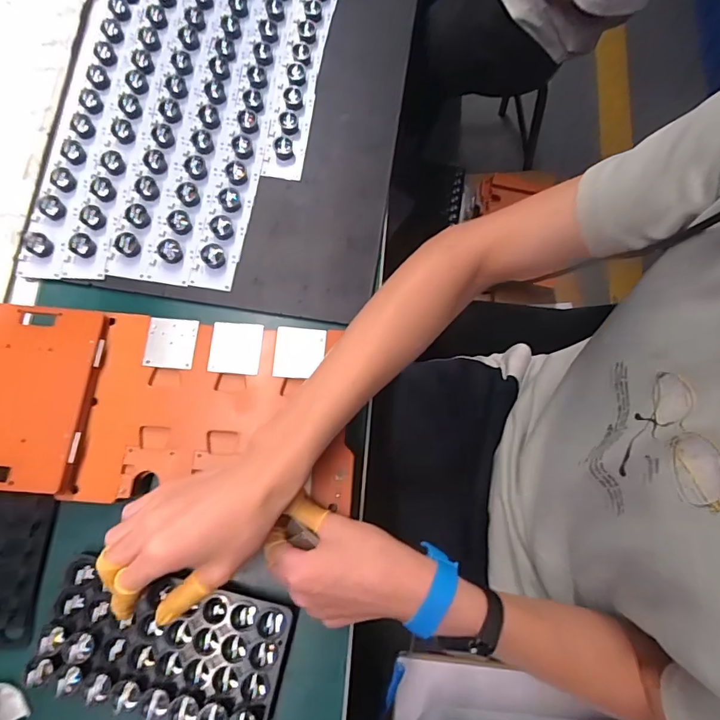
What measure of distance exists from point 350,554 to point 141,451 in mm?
205

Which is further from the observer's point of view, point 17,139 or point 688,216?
point 17,139

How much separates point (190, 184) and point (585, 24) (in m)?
0.745

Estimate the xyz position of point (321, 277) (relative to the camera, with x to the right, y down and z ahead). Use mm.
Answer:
(-41, -87, 499)

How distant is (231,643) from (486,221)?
0.408 m

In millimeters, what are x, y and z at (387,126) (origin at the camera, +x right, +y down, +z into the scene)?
(33, -276, 560)

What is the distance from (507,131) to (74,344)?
144.6 cm

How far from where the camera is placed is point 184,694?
372 mm

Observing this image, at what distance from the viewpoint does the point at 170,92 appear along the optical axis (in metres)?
0.527

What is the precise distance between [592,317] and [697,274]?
55.2cm

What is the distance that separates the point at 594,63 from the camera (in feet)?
3.321

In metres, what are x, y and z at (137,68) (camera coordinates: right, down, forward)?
(-0.248, -0.326, 0.527)

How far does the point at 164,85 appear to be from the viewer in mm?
535

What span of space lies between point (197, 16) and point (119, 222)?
10.85 inches

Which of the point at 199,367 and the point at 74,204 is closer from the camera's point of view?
the point at 199,367

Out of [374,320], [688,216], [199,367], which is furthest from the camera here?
[199,367]

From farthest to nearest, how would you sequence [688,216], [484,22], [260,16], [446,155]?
[446,155]
[484,22]
[260,16]
[688,216]

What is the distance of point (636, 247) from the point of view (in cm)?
33.2

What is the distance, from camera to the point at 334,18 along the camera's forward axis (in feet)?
1.885

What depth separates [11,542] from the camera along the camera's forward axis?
0.417 metres

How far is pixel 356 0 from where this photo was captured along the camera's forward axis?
58.8 centimetres

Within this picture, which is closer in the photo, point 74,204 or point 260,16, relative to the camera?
point 74,204

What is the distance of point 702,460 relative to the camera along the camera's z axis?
27.1 centimetres
